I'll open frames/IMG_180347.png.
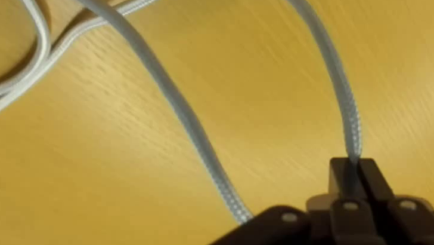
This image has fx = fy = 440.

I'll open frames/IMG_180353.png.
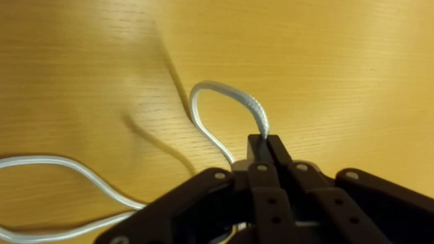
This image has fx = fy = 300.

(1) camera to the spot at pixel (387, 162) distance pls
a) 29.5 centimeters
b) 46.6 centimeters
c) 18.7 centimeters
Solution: b) 46.6 centimeters
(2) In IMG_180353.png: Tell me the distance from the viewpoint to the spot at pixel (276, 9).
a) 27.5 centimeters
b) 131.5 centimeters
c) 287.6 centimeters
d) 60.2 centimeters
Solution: a) 27.5 centimeters
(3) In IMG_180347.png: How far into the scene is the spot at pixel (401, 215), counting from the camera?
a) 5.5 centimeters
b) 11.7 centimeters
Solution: b) 11.7 centimeters
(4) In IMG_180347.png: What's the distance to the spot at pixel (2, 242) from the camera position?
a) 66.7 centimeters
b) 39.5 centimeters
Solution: b) 39.5 centimeters
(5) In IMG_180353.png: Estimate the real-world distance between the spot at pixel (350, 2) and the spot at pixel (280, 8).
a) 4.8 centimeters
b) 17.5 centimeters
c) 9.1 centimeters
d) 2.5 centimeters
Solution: c) 9.1 centimeters
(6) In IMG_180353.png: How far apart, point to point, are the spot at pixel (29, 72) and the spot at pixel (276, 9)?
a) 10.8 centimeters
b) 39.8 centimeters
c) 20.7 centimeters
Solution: c) 20.7 centimeters
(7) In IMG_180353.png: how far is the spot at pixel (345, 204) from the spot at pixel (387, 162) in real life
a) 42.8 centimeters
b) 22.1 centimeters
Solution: a) 42.8 centimeters
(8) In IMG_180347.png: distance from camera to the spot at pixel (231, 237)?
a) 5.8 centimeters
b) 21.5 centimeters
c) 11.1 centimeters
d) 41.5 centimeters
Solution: c) 11.1 centimeters
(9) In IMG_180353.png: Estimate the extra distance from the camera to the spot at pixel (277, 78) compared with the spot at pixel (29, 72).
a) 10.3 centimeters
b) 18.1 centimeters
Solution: a) 10.3 centimeters
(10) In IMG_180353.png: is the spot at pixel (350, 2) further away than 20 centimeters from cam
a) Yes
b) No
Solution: a) Yes
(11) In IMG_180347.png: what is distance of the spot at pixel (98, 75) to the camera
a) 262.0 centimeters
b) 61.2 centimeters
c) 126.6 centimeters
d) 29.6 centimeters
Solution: d) 29.6 centimeters
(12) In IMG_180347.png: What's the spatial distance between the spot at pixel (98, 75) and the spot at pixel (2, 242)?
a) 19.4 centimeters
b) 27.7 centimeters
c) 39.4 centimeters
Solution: a) 19.4 centimeters
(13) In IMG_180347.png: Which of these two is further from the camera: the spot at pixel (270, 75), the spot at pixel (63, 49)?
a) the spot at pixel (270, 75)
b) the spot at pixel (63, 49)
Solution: a) the spot at pixel (270, 75)
